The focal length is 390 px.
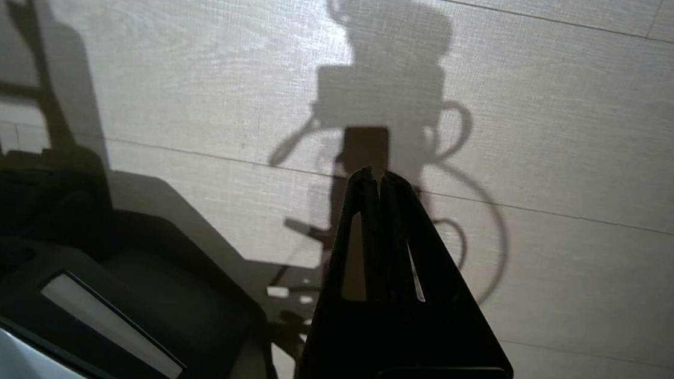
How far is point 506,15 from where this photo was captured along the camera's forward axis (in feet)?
1.181

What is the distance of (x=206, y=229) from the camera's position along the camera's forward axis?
0.471 m

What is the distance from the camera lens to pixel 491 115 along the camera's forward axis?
396 mm

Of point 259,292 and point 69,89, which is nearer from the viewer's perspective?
point 69,89

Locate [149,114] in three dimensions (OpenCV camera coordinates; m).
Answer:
(-0.200, -0.080, 0.421)

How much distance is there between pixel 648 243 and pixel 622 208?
0.202 feet

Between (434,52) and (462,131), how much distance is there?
0.280 feet

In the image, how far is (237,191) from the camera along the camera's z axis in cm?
44.9

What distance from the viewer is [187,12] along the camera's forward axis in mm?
379

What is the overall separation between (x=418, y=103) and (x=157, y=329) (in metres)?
0.313

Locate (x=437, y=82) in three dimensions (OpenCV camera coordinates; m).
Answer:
(0.101, -0.107, 0.388)

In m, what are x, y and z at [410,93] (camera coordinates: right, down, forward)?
(0.074, -0.098, 0.394)

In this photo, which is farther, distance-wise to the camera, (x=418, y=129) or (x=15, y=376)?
(x=418, y=129)

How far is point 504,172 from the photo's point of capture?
418 mm

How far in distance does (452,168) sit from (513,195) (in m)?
0.077

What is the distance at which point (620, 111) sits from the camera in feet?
1.264

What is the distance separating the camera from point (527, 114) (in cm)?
39.3

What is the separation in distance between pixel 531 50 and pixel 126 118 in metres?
0.422

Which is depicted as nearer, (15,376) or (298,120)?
(15,376)

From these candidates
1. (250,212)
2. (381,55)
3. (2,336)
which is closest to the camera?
(2,336)

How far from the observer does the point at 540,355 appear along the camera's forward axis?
0.513 metres

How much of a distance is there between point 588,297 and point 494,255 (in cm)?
13.9

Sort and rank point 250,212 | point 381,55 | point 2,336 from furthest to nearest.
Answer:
point 250,212
point 381,55
point 2,336
